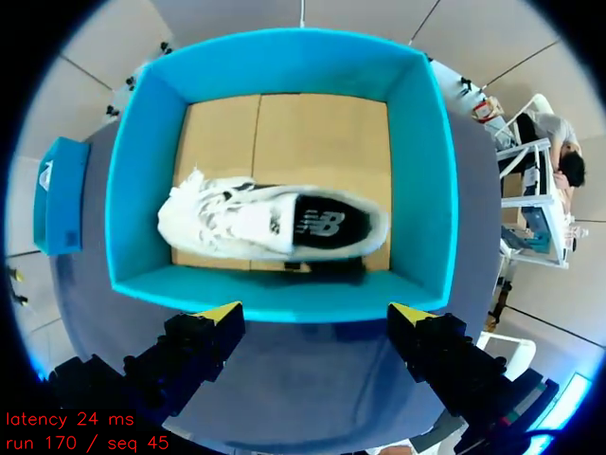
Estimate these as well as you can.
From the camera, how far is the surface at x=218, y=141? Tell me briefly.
Roughly 26.3 cm from the viewpoint.
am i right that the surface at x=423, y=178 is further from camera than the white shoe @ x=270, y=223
Yes.
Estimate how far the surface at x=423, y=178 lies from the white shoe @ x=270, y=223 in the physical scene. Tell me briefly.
Somewhere around 17.7 cm.
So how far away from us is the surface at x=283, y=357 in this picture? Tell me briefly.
It's 29.3 cm away.
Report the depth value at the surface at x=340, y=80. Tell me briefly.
Looks like 22.9 cm.
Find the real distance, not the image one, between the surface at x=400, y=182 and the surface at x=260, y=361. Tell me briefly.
I'd say 37.1 cm.
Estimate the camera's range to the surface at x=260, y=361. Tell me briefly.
Depth: 29.1 cm.
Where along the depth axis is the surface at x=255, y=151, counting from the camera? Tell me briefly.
Roughly 27.0 cm from the viewpoint.
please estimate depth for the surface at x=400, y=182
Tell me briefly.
I'd say 26.0 cm.
